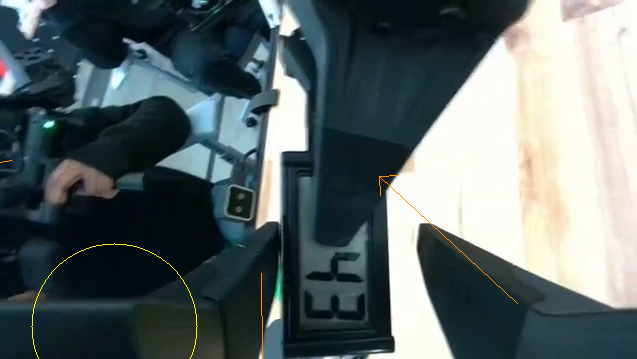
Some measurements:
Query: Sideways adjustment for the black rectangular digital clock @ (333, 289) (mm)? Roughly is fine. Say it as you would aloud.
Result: Left: six millimetres
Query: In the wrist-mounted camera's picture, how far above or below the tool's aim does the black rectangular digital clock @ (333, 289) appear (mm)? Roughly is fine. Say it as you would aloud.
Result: Down: ten millimetres
